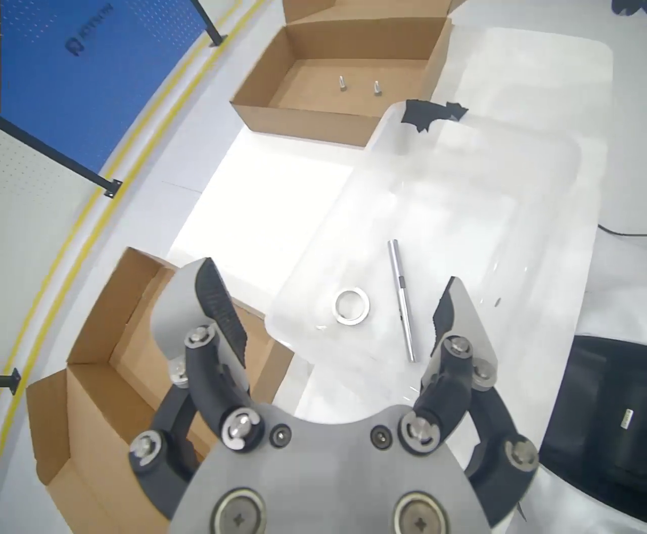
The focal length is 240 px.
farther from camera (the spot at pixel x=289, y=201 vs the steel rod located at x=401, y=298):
spot at pixel x=289, y=201
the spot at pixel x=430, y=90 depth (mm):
350
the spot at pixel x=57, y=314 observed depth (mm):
1337
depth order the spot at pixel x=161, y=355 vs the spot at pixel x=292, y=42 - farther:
spot at pixel x=292, y=42
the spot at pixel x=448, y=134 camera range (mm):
336
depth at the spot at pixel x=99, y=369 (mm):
377
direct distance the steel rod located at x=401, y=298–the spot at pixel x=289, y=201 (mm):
228
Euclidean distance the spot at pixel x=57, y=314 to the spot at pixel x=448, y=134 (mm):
2045
